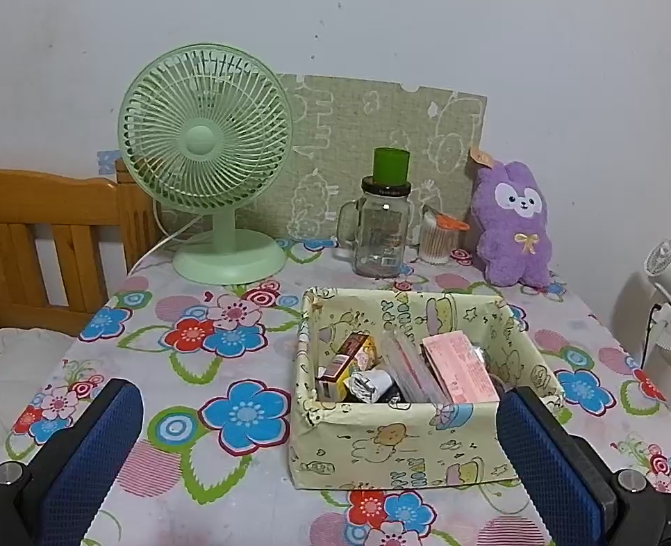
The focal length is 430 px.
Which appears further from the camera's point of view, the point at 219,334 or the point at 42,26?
the point at 42,26

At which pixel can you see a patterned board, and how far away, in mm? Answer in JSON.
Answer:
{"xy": [383, 137], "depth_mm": 684}

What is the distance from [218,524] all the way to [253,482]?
0.154 ft

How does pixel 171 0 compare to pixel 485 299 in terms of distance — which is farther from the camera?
pixel 171 0

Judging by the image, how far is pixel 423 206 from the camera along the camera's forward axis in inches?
29.09

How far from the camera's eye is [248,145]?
18.28 inches

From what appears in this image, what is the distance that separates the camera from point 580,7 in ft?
1.89

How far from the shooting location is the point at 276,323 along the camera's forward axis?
0.51m

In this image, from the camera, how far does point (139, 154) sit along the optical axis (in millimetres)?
464

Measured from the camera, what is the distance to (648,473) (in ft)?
0.97

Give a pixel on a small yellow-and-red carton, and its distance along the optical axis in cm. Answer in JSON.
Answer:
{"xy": [348, 359], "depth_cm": 35.6}

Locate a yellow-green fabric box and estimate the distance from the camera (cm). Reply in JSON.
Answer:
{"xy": [417, 387], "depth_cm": 30.9}

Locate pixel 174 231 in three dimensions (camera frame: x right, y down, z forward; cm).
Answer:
(-29.2, -7.4, 73.8)

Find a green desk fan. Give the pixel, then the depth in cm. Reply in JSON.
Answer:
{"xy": [209, 158], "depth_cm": 46.0}

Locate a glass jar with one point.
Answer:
(383, 227)

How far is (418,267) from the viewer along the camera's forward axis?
67.8cm

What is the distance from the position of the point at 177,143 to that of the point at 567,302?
598mm

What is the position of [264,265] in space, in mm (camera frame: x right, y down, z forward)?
(-102, -11, 617)

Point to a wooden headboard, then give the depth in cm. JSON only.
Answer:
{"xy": [1, 234], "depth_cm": 68.1}

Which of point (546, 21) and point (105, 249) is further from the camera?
point (105, 249)

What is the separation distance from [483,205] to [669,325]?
51.0cm

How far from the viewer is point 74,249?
2.315 feet

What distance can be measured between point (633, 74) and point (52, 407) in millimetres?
1050
